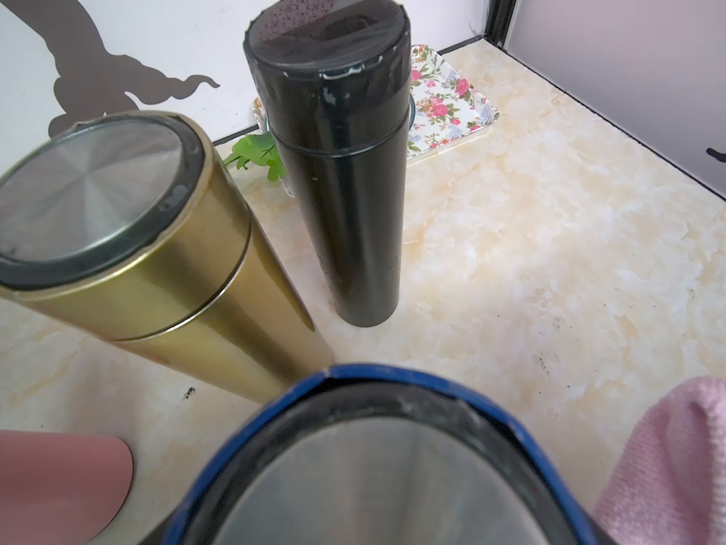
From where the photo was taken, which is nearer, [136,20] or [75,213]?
[75,213]

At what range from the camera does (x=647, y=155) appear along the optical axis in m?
0.364

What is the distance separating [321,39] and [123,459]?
304 millimetres

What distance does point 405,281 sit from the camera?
308 mm

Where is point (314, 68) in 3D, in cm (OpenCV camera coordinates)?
(-1.6, -6.2, 9.7)

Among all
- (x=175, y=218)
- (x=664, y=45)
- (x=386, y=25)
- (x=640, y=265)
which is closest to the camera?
(x=175, y=218)

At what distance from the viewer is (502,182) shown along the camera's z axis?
0.360m

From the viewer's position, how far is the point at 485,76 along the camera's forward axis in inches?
18.13

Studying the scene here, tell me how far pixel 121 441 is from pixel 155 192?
10.53 inches

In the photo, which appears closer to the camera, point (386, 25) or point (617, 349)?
point (386, 25)

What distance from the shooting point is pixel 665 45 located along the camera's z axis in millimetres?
368

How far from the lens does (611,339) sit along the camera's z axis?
0.268 meters

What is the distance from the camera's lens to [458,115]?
0.416m

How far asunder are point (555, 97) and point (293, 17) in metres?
0.464

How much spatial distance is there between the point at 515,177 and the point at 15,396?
544mm

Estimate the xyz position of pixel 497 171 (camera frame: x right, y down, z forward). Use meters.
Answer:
(0.167, -0.118, 0.369)

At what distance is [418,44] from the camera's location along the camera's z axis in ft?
1.600

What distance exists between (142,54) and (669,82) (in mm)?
666

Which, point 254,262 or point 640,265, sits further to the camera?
point 640,265

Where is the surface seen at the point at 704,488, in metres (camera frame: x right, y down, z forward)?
(0.108, 0.064, 0.095)

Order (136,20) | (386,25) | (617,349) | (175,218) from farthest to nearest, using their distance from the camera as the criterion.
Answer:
(136,20), (617,349), (386,25), (175,218)

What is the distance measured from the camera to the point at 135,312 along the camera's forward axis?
0.084m

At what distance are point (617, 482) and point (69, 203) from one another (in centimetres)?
20.3
